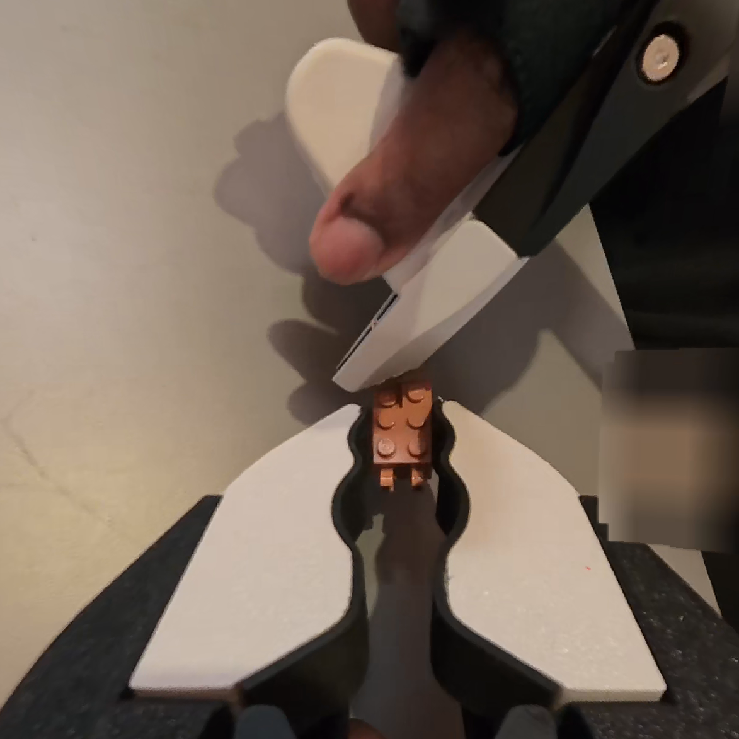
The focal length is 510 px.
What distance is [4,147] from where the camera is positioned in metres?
0.17

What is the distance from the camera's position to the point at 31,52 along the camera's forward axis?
19.0 centimetres

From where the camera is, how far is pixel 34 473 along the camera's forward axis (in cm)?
12.9

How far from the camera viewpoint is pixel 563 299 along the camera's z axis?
23.2cm

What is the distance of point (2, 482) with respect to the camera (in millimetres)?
126

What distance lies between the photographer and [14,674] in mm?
108

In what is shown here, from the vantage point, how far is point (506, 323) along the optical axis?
21.3 centimetres

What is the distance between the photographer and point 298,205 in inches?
7.93

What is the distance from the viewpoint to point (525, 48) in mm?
89
